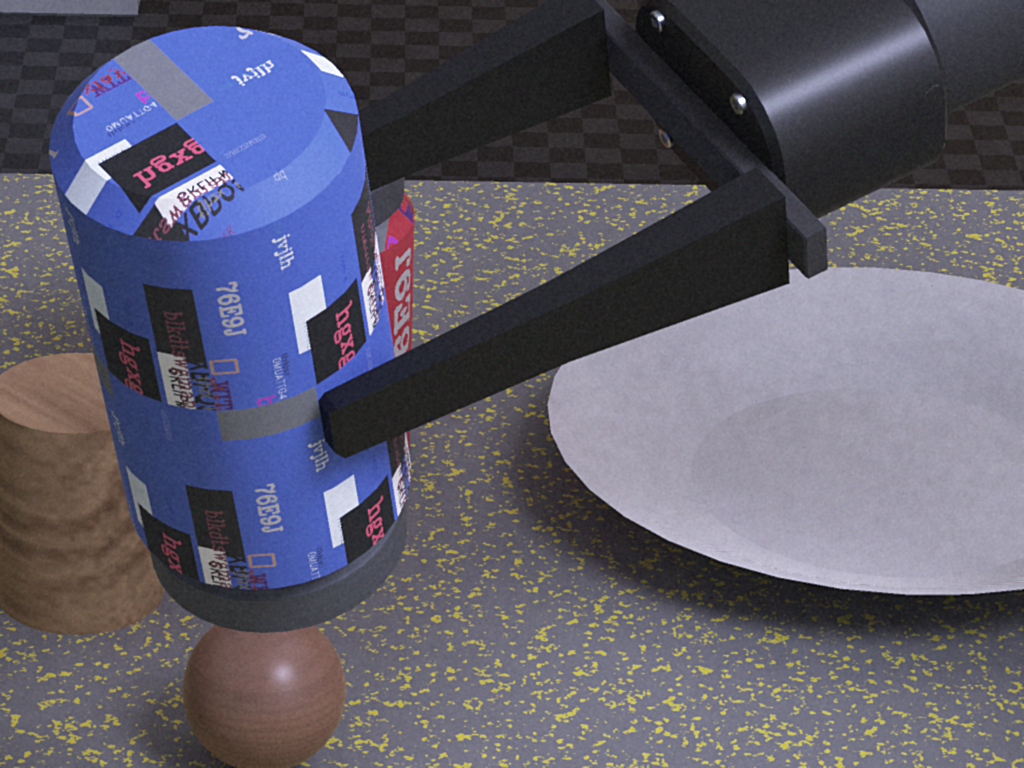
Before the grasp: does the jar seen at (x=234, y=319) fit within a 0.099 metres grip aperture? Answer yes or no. Yes
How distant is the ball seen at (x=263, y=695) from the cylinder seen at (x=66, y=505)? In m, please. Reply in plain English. I'd say 0.098 metres.
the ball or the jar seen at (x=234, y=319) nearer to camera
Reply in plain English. It looks like the jar is nearer.
